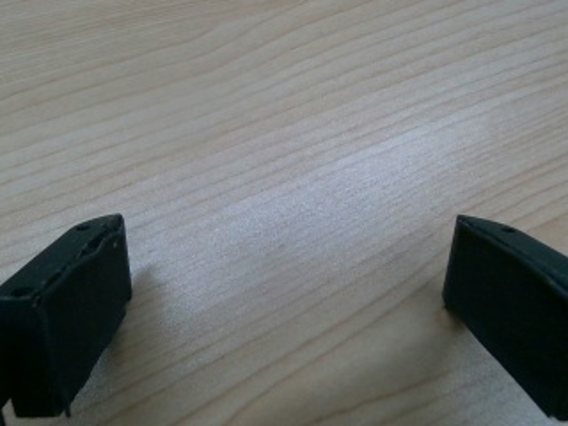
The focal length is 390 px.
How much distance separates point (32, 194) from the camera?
10.9 centimetres

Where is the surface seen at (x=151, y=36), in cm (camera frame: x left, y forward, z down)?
(5.1, 14.4, -6.8)

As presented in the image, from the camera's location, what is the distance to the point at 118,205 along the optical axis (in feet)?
0.36

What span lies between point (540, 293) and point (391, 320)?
0.127 ft

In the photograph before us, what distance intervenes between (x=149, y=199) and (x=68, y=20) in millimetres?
93

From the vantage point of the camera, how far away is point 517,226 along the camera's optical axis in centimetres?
11.7

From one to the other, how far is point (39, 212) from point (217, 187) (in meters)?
0.05

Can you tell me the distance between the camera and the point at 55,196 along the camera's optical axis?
0.11m

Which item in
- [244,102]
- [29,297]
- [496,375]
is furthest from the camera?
[244,102]

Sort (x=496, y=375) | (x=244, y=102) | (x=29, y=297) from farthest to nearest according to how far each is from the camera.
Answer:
(x=244, y=102), (x=496, y=375), (x=29, y=297)

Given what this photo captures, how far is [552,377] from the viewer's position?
67mm

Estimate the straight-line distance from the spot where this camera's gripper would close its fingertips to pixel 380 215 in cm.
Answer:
3.0

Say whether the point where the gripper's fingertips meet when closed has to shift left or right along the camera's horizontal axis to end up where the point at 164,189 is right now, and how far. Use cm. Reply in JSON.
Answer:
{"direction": "left", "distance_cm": 3.5}

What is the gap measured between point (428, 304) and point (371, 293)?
0.01m

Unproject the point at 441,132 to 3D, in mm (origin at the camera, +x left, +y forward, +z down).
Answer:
(-51, 131, -27)

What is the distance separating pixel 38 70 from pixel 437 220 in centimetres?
14.5

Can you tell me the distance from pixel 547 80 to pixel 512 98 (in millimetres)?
18

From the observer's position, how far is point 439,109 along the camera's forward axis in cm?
13.6

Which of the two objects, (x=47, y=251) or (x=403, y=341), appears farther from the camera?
(x=403, y=341)

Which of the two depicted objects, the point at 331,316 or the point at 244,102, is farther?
the point at 244,102

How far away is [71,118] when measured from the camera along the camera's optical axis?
12.3 cm

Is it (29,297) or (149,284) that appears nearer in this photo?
(29,297)

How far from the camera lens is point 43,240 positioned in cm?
10.2

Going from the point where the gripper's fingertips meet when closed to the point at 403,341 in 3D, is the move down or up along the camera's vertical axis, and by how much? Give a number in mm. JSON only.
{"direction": "down", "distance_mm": 24}

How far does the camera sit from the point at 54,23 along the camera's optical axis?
5.65 inches

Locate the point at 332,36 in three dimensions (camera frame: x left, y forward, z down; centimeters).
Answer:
(-1.8, 15.0, -6.8)

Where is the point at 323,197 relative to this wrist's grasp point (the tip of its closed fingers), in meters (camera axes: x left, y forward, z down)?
(-0.013, 0.002, -0.012)
